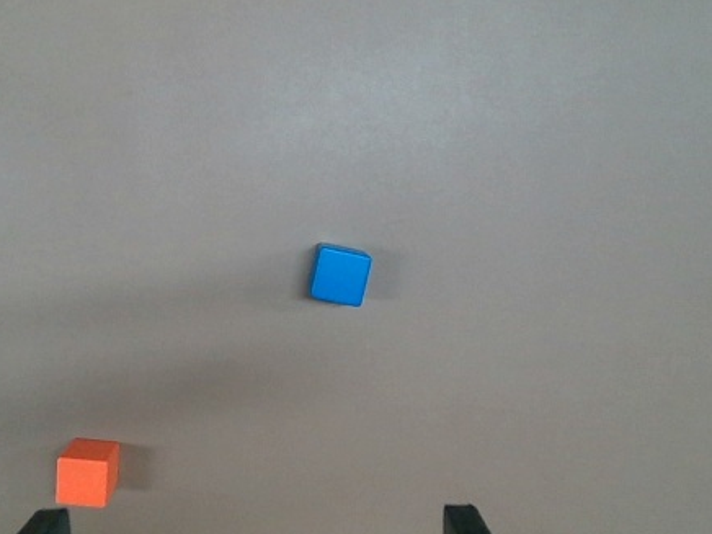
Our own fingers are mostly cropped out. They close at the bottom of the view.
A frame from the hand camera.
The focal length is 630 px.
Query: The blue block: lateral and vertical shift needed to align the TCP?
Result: Aligning the claw with the blue block in the end effector's frame takes 0.053 m to the right and 0.026 m up.
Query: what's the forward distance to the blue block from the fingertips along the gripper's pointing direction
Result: To be level with the blue block, the gripper must still advance 0.440 m.
